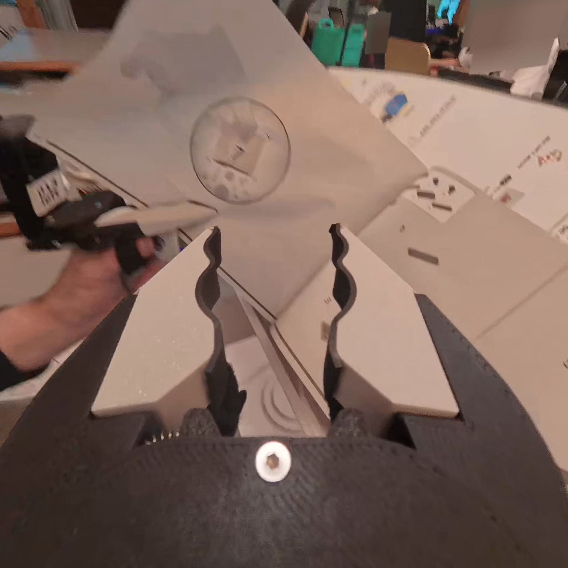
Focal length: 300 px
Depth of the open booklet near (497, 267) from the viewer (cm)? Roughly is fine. Roughly 21 centimetres from the viewpoint.
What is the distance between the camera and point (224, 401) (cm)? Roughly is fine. The depth is 41 centimetres.
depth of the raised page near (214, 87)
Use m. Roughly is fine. Looks like 0.22 metres.
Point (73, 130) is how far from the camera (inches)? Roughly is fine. About 9 inches.
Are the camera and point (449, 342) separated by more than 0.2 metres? No
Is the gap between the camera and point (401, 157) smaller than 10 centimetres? No
